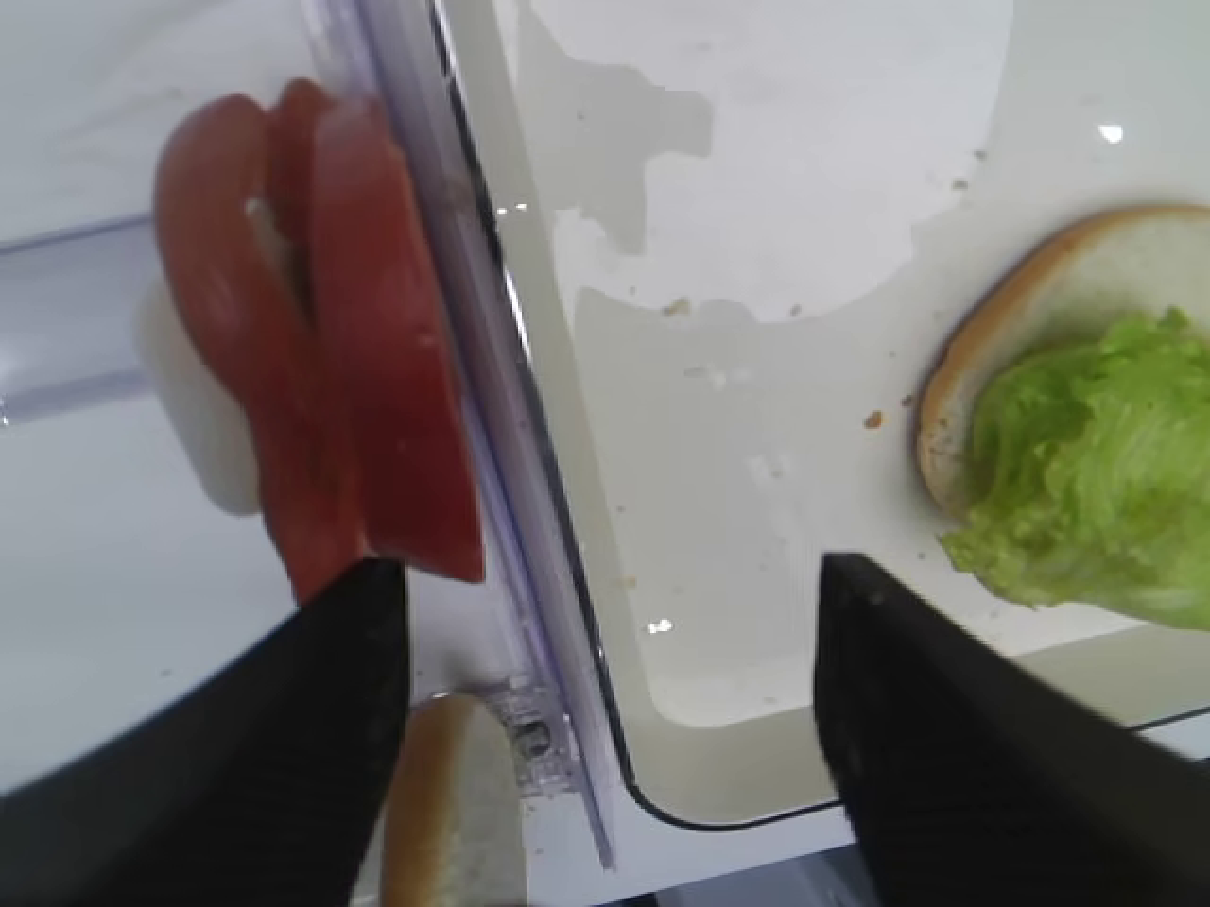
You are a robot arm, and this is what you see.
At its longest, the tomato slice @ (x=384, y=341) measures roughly 74 millimeters.
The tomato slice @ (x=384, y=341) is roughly 17 millimeters across.
